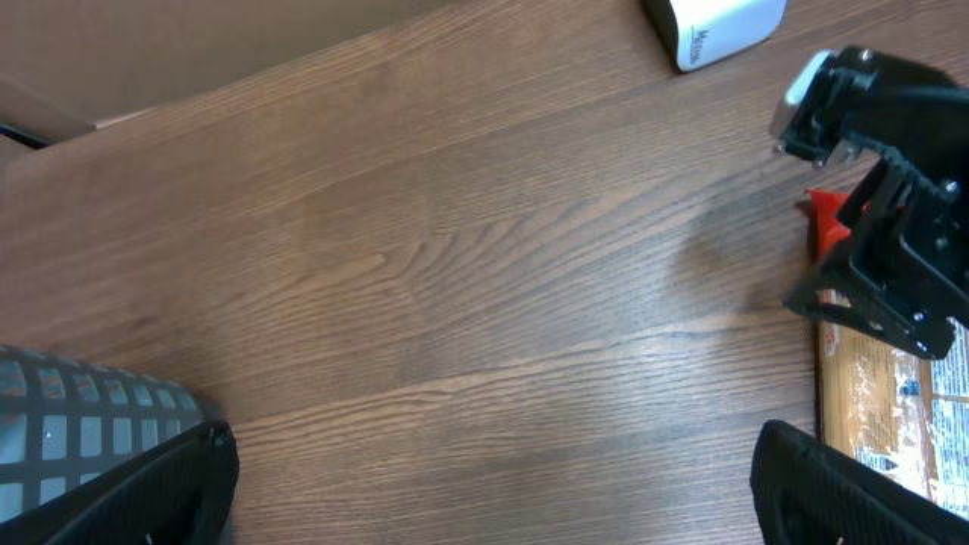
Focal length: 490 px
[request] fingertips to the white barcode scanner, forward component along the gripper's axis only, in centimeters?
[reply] For the fingertips to be even with the white barcode scanner, the arm must advance 36.6 centimeters.
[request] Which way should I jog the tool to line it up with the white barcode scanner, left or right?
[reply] Compared with the jaws, the white barcode scanner is off to the right.
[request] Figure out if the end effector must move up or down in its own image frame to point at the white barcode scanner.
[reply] In the gripper's camera frame, the direction toward the white barcode scanner is up.
